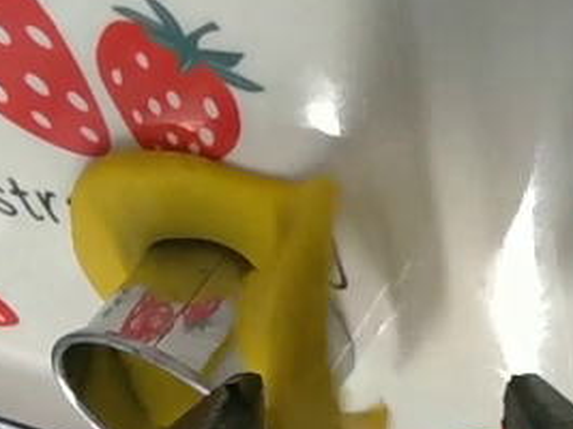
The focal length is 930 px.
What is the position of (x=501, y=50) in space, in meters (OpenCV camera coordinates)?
(0.031, -0.024, 0.134)

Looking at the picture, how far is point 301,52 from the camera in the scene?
0.514ft

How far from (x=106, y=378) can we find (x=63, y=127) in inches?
2.23

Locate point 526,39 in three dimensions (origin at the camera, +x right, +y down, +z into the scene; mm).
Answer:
(34, -25, 131)

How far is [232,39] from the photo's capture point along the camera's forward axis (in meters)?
0.163

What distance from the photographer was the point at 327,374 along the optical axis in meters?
0.199

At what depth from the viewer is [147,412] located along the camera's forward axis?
0.221 metres

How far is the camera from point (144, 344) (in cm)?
18.7

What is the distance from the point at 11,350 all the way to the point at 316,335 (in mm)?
165

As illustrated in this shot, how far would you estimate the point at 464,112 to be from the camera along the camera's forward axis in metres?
0.146

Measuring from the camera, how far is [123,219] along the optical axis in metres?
0.213

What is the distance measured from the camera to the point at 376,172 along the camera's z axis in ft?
0.547

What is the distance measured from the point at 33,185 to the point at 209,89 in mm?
78

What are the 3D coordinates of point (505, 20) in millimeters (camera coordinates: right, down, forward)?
(31, -27, 131)

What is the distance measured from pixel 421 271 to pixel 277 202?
31mm

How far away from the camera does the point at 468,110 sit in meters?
0.145
